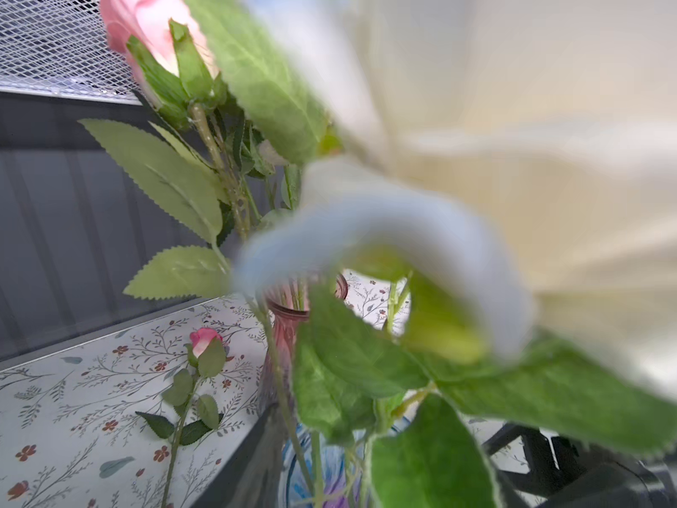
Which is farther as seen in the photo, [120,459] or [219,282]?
[120,459]

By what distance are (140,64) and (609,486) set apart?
1.078 ft

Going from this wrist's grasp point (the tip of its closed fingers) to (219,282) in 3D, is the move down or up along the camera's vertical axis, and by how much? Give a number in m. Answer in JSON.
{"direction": "up", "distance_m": 0.037}

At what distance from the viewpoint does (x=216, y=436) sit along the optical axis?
1.268ft

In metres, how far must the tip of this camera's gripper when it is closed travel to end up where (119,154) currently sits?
0.152

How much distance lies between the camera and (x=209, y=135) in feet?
0.529

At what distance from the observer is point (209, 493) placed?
6.3 centimetres

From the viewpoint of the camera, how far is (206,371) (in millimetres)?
429

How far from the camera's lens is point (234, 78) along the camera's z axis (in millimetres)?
73

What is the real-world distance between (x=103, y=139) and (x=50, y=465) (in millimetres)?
404

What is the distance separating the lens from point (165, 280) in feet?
0.480

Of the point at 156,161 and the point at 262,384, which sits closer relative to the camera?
the point at 156,161

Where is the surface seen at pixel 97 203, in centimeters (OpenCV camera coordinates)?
(-36.3, -7.1, 45.6)

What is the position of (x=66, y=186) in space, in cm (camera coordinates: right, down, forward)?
(-37.9, -8.8, 42.6)

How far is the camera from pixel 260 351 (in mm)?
512

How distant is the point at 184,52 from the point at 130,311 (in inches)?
21.58

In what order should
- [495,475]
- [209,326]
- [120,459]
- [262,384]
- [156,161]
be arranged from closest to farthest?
[495,475], [156,161], [120,459], [262,384], [209,326]

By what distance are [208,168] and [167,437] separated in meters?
0.371

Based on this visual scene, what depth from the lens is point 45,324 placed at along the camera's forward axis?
1.580 ft

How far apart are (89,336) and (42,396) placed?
115mm

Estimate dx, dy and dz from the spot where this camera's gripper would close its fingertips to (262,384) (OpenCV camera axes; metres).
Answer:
(-0.121, 0.137, 0.352)

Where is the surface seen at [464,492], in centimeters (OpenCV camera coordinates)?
(2.9, 5.1, 6.4)

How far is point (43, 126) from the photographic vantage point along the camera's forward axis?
1.272ft

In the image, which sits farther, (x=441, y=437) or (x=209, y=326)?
(x=209, y=326)

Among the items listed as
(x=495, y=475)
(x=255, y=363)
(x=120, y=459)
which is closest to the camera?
(x=495, y=475)

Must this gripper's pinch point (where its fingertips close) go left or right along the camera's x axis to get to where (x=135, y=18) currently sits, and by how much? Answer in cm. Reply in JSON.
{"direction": "left", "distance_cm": 10.0}
